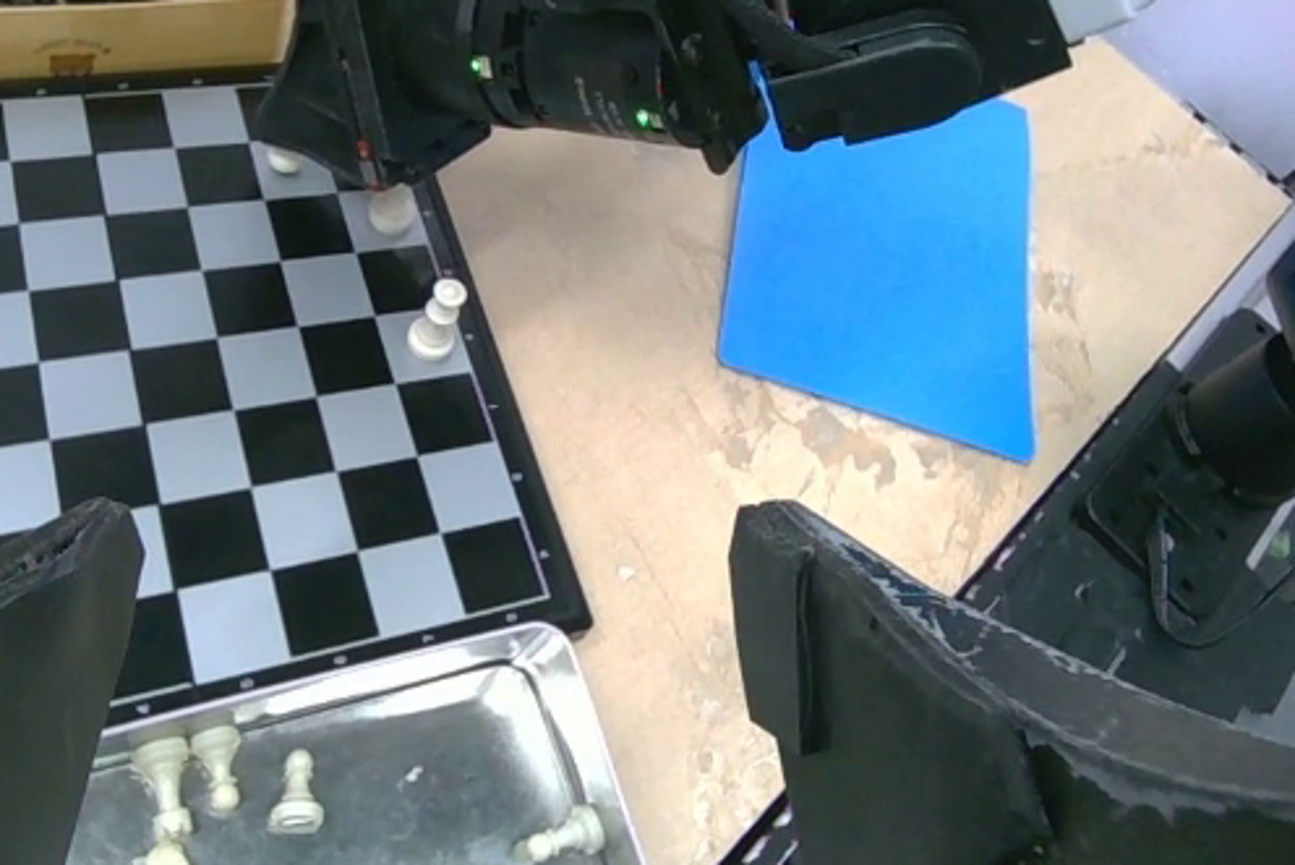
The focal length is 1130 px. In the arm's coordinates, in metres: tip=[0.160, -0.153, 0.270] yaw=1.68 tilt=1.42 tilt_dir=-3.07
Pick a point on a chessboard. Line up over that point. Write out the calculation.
Chessboard: at (40, 312)
Where the gripper would land: (284, 850)
Offset right in the picture ≈ -0.110 m
Offset up in the picture ≈ 0.176 m
Picture right, in the arm's axes = (cos(yaw), sin(yaw)) = (cos(1.68), sin(1.68)) = (-0.109, 0.994)
Picture up, in the arm's axes = (-sin(yaw), cos(yaw)) = (-0.994, -0.109)
Move = offset right × picture right + offset up × picture up = -0.110 × (-0.109, 0.994) + 0.176 × (-0.994, -0.109) = (-0.163, -0.129) m
Goal = tip + move = (0.160, -0.153) + (-0.163, -0.129) = (-0.003, -0.282) m
Distance to move = √((-0.163)² + (-0.129)²) = 0.208 m
Lined up already (within 0.02 m)? 0.208 ≥ 0.02, so no
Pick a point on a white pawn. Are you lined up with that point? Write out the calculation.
White pawn: at (432, 330)
Where the gripper would land: (284, 850)
Offset right in the picture ≈ 0.036 m
Offset up in the picture ≈ 0.186 m
Picture right, in the arm's axes = (cos(yaw), sin(yaw)) = (cos(1.68), sin(1.68)) = (-0.109, 0.994)
Picture up, in the arm's axes = (-sin(yaw), cos(yaw)) = (-0.994, -0.109)
Move = offset right × picture right + offset up × picture up = 0.036 × (-0.109, 0.994) + 0.186 × (-0.994, -0.109) = (-0.189, 0.016) m
Goal = tip + move = (0.160, -0.153) + (-0.189, 0.016) = (-0.029, -0.137) m
Distance to move = √((-0.189)² + 0.016²) = 0.190 m
Lined up (within 0.02 m)? 0.190 ≥ 0.02, so no
